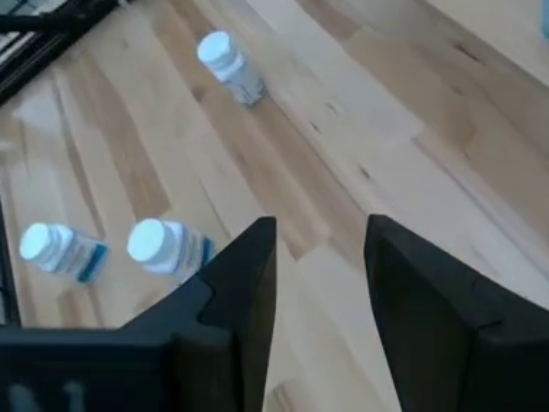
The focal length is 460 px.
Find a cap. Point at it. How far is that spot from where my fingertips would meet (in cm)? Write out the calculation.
Where the fingertips would meet: at (326, 239), depth ≈ 10.9 cm
Cap: at (150, 241), depth ≈ 40.8 cm
Forward = object depth − fingertip depth = 40.8 − 10.9 = 29.9 cm
Right of the fingertips ≈ -12.6 cm
Down from the fingertips ≈ 5.3 cm
Distance = √(forward² + right² + down²) = √(29.9² + (-12.6)² + 5.3²) = 32.9 cm
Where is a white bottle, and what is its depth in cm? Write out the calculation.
Pixel: (220, 55)
Opposite edges: (205, 37), (260, 97)
Size in the image = √((260 − 205)² + (97 − 37)²) = 81 px
Actual size ≈ 9.1 cm
Distance from the camera = focal length × actual size ÷ size in the image = 460 × 9.1 ÷ 81 = 51.7 cm
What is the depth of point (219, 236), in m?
0.480
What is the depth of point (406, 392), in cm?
7.9
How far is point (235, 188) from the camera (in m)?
0.500
